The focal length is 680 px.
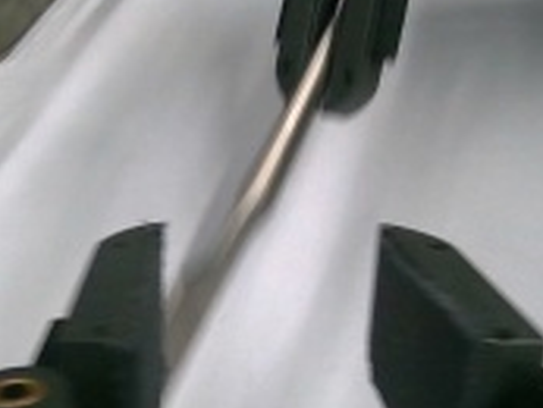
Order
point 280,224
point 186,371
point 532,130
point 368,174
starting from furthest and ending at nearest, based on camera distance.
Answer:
point 532,130 > point 368,174 > point 280,224 > point 186,371

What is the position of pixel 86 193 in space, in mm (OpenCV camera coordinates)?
(-67, -4, 241)

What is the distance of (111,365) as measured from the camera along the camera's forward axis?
71 millimetres

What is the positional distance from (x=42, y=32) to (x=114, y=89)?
0.179 feet

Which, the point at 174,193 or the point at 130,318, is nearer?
the point at 130,318

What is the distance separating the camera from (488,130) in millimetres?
281

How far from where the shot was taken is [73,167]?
249 millimetres

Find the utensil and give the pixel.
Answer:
(258, 171)

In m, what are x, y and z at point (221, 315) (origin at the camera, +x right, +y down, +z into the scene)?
(-0.016, 0.035, 0.211)

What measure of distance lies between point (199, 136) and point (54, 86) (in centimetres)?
6.8

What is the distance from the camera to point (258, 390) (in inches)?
7.64

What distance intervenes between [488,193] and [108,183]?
0.139 m

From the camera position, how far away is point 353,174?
0.847ft

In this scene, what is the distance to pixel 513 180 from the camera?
0.262m

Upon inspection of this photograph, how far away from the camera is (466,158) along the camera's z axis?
268 millimetres

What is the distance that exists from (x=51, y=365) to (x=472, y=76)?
0.267 metres

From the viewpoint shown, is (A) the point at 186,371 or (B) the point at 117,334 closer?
(B) the point at 117,334

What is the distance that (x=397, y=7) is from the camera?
19.0 cm
